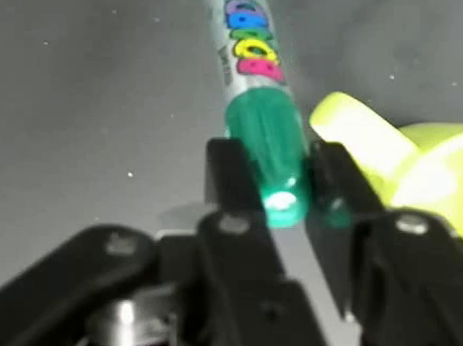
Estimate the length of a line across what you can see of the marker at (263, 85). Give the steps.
Real size ≈ 1.5 cm
Endpoints: (226, 97), (286, 79)
Apparent size = sqrt((286 - 226)^2 + (97 - 79)^2) = 63 px
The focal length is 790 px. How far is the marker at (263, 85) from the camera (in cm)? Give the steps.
Depth = focal length * real size / apparent size = 790 * 1.5 / 63 = 18.8 cm
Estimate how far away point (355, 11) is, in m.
0.39
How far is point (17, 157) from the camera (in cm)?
40.5
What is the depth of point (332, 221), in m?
0.15
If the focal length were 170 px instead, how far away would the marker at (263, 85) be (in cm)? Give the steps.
Depth = focal length * real size / apparent size = 170 * 1.5 / 63 = 4.0 cm
